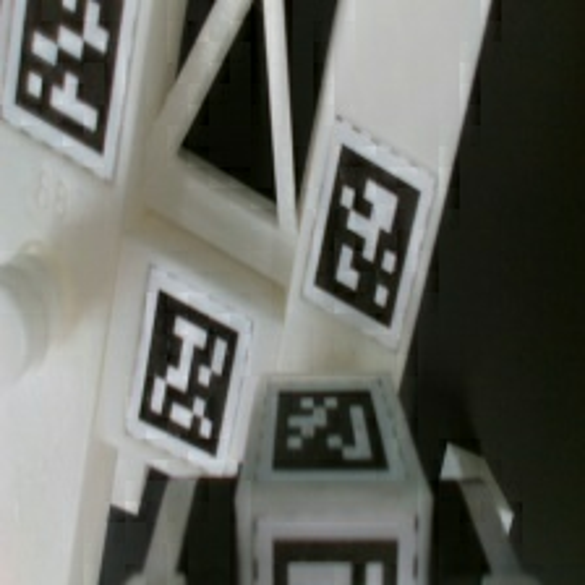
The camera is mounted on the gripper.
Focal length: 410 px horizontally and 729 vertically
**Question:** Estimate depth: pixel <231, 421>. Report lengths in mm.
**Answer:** 102 mm

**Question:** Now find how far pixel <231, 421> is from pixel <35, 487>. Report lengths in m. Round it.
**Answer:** 0.05 m

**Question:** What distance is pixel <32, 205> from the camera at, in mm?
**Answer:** 92 mm

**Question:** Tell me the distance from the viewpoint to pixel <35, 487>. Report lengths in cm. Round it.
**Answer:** 10 cm

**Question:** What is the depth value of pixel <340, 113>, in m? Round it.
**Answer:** 0.09 m

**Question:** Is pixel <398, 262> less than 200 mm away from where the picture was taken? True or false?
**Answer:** true

